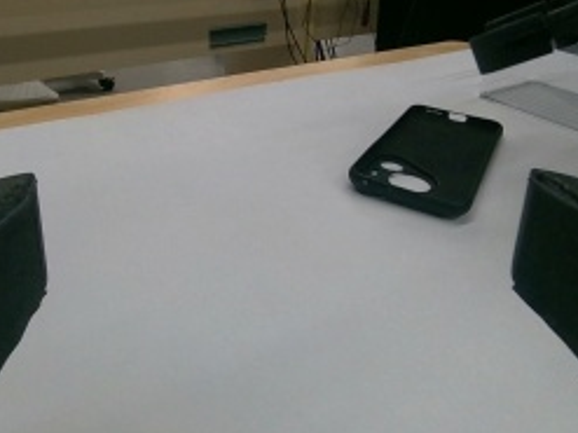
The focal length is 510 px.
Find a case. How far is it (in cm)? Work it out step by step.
Position in the image: (429, 160)
Opposite edges: (375, 141), (485, 175)
Span in pixels = sqrt((485 - 375)^2 + (175 - 141)^2) = 115 px
Physical span: about 8.0 cm
Depth = focal length * physical span / span in pixels = 510 * 8.0 / 115 = 35.5 cm
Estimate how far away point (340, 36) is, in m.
1.866
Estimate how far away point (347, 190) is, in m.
0.340
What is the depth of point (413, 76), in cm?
56.0
